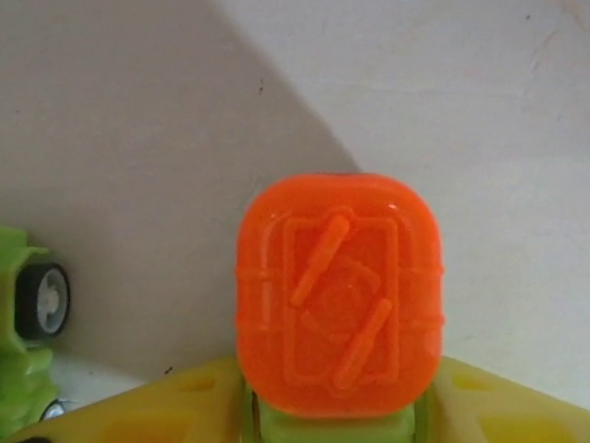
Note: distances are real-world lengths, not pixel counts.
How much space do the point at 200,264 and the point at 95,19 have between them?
5.0 cm

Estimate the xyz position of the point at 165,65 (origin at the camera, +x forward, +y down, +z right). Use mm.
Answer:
(99, -29, -24)

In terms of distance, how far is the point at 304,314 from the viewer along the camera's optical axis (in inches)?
2.61

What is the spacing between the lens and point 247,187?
9.8 centimetres

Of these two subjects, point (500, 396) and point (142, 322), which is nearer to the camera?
point (500, 396)

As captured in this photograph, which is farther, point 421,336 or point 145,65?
point 145,65

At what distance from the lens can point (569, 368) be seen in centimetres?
9.5

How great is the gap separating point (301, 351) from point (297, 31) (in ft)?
0.197

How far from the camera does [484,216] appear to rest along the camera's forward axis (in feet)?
0.315

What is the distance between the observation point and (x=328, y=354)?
66mm

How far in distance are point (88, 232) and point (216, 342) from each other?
0.031 metres

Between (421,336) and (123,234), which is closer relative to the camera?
(421,336)

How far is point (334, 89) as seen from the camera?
0.319 ft

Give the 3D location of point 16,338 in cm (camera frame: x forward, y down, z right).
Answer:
(8.7, 1.8, -4.4)

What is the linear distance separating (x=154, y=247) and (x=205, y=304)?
0.014 meters

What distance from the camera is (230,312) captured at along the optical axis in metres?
0.098

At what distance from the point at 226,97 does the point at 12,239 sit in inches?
1.72

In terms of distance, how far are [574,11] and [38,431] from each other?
0.110m

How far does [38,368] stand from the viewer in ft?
0.300

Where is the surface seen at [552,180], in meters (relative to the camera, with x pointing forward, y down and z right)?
(0.095, -0.008, 0.048)

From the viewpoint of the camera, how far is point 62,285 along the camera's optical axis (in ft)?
0.319
